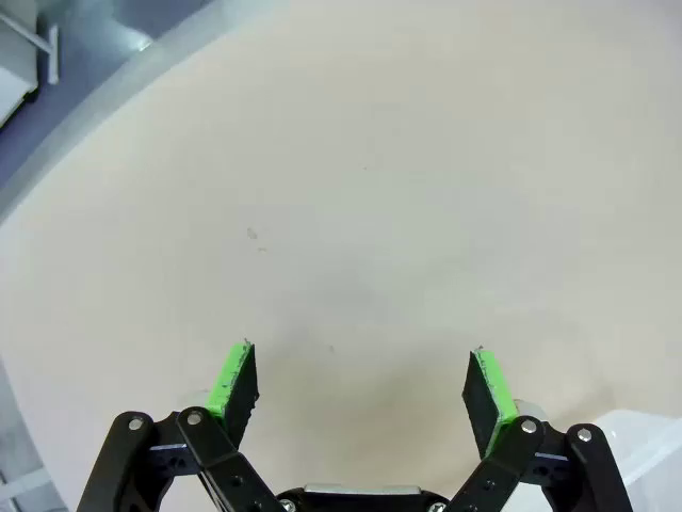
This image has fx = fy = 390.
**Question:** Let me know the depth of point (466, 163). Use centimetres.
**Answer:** 23.9

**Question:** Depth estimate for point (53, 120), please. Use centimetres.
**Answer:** 118.0

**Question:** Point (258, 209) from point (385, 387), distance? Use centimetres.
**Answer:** 14.3

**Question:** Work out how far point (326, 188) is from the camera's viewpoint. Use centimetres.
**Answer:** 25.0

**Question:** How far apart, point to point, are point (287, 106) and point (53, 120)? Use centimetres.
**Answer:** 152.3

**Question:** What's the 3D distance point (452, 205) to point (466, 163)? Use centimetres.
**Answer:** 3.0

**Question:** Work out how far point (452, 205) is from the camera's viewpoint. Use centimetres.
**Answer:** 23.8

